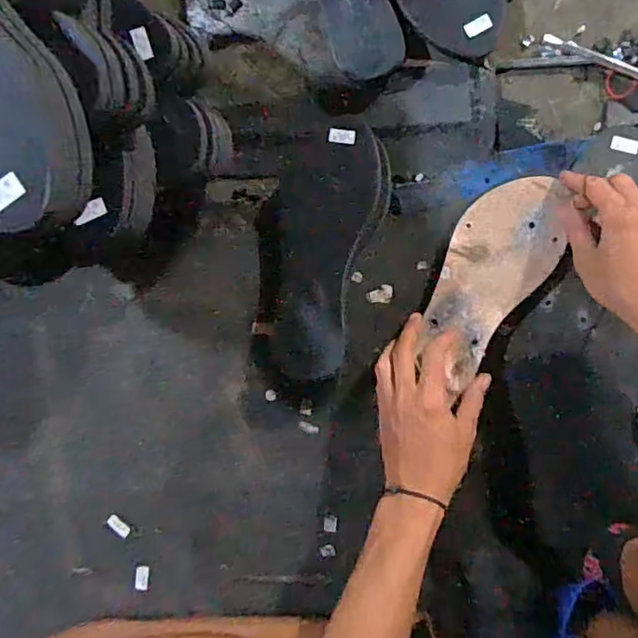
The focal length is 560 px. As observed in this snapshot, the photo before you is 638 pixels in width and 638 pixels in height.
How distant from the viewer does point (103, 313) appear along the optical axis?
0.629 m

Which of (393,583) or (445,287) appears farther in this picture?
(445,287)

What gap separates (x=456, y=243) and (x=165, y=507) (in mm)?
394

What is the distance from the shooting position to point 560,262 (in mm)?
495

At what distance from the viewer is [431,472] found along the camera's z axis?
453 mm

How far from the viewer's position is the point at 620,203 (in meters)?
0.409

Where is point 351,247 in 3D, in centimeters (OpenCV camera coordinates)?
(3.3, -7.1, 54.6)

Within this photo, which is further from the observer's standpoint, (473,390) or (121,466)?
(121,466)

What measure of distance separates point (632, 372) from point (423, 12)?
389 mm

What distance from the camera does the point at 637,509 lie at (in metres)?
0.501

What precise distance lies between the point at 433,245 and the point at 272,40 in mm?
257

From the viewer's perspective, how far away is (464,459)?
1.558ft

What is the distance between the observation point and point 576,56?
0.478m

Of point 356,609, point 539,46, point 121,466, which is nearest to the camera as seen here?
point 356,609

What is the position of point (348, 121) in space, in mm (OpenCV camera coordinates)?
(29, -185, 513)

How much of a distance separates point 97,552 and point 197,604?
0.111m

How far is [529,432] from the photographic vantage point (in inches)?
20.25

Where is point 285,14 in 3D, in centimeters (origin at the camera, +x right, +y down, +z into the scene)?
(-3.2, -30.1, 53.9)

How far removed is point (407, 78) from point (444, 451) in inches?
13.32

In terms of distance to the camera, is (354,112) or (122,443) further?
(122,443)

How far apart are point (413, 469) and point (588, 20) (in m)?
0.436

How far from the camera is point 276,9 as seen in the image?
540 mm

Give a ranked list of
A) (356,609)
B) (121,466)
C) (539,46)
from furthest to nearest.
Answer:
1. (121,466)
2. (539,46)
3. (356,609)
